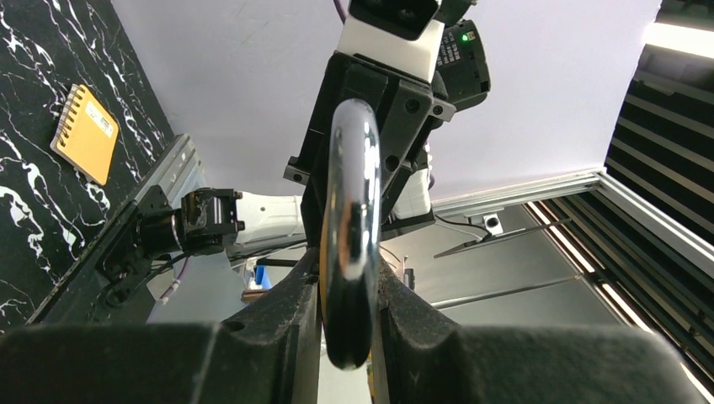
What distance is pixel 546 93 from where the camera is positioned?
75.4cm

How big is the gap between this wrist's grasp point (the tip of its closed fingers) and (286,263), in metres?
1.31

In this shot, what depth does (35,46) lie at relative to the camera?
405mm

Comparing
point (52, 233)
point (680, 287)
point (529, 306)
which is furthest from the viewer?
point (529, 306)

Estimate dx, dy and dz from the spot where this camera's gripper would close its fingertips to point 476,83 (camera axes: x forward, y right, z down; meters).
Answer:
(0.125, 0.098, -0.110)

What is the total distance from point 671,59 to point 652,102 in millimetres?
255

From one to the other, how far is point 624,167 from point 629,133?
232 millimetres

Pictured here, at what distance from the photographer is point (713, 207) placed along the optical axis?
195.1cm

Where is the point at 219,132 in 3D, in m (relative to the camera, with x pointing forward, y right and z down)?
(0.749, -0.270, -0.151)

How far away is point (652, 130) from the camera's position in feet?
7.18

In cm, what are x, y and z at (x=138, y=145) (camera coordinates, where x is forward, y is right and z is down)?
(57.3, -33.6, -9.6)

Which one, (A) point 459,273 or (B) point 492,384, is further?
(A) point 459,273

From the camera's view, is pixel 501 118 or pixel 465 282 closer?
pixel 501 118

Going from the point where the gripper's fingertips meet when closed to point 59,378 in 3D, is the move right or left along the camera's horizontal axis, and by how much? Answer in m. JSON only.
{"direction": "left", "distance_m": 0.022}

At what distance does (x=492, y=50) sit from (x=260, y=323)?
2.477 ft

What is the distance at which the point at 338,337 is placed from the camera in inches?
3.48

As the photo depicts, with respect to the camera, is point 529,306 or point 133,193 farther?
point 529,306

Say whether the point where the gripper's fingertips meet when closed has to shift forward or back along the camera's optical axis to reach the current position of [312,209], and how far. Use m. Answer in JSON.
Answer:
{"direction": "forward", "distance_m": 0.090}

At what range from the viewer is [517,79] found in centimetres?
72.9

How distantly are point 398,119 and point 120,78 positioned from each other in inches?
21.50

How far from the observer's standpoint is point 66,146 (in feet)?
1.34

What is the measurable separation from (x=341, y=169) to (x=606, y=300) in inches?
139.59

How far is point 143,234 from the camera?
0.51m

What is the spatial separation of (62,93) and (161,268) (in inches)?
10.39

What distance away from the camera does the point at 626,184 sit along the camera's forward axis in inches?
98.26

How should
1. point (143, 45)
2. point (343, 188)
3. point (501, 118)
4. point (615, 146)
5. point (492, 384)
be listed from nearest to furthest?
point (492, 384) → point (343, 188) → point (143, 45) → point (501, 118) → point (615, 146)

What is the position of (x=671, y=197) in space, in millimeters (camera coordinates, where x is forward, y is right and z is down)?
(2161, 1932, -50)
